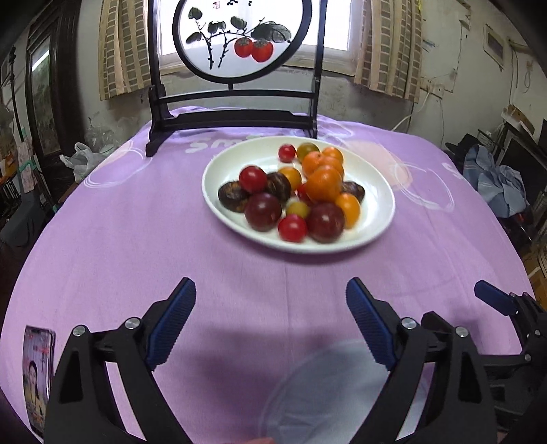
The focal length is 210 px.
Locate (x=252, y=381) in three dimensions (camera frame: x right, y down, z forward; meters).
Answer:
(-0.014, 0.120, 0.128)

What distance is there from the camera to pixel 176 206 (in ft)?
0.850

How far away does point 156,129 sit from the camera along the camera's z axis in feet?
1.255

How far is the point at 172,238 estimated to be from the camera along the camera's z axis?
222mm

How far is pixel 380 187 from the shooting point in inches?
10.65

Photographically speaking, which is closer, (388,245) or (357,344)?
(357,344)

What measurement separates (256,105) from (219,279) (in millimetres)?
987

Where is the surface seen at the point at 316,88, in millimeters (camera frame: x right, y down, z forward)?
(88, -262, 334)

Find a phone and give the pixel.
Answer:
(38, 372)

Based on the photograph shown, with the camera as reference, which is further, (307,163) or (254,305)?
(307,163)

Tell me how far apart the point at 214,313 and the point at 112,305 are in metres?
0.111

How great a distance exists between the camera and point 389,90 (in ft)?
2.126

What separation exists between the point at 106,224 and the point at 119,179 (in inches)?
4.60

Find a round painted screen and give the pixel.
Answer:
(239,38)

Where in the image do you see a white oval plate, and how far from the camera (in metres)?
(371,224), 0.232 metres

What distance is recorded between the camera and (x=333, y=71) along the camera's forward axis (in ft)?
2.533

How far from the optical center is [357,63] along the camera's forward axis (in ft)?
2.204

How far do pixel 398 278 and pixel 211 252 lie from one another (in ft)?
0.675

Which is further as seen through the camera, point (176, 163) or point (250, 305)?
point (176, 163)

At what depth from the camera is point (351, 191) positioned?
24.9cm
